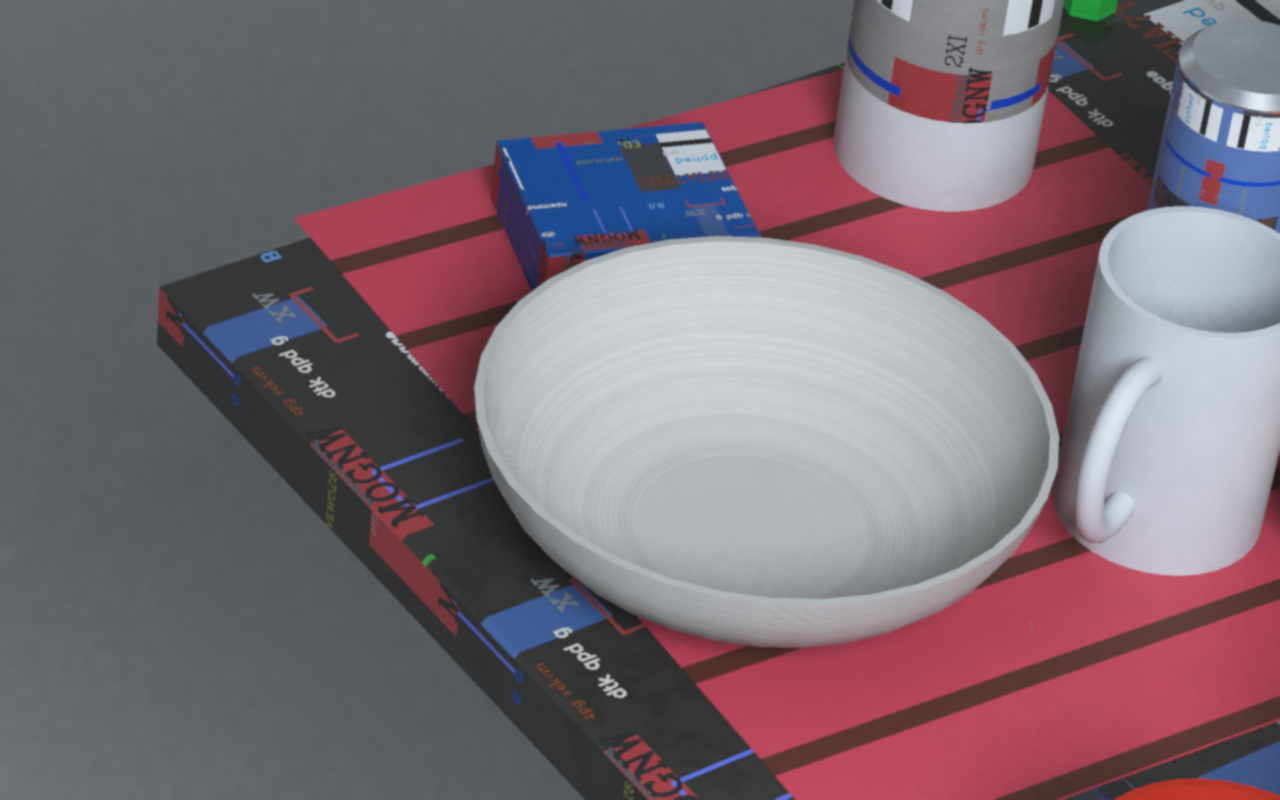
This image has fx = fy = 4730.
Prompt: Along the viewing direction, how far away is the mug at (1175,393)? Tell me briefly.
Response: Its depth is about 1.55m.

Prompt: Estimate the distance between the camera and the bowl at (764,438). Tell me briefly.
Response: Close to 1.63m.

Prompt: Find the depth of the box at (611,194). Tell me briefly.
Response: It's about 1.69m away.

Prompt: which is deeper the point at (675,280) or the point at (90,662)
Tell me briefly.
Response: Farther: the point at (90,662)

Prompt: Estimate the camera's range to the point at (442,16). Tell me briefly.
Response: Roughly 3.39m from the viewpoint.

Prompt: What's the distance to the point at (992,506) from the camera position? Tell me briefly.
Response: 1.58m or so.

